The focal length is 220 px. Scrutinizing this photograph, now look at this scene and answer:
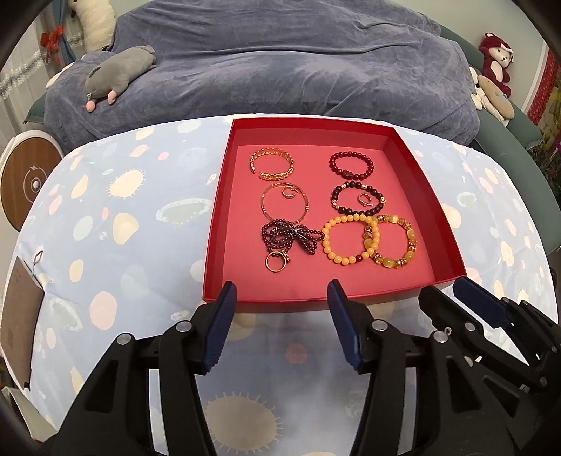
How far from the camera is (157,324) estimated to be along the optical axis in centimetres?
16.9

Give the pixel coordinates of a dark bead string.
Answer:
(291, 239)

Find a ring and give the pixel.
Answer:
(275, 261)

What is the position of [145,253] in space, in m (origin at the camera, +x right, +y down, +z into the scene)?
(-0.152, 0.029, 0.207)

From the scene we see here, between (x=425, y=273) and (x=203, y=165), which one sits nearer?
(x=425, y=273)

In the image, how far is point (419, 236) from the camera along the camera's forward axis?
0.23 metres

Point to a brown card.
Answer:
[18, 316]

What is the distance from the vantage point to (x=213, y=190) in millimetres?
259

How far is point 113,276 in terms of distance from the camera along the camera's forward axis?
18.9 cm

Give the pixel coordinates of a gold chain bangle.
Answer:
(272, 164)

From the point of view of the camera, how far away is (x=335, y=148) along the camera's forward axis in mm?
309

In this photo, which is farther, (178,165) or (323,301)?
(178,165)

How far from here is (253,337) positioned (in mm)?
172

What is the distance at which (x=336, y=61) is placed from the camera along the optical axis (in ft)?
2.43

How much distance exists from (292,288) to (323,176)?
0.15 m

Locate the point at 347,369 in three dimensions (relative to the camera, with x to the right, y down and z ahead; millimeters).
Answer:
(59, 126, 157)

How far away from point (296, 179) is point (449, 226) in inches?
7.70

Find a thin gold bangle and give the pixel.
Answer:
[285, 205]

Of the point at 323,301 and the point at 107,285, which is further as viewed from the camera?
the point at 107,285

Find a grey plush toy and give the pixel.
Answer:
(119, 75)

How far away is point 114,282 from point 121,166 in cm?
21.7

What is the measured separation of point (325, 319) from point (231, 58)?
40.19 inches

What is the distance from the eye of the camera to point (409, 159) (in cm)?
24.7
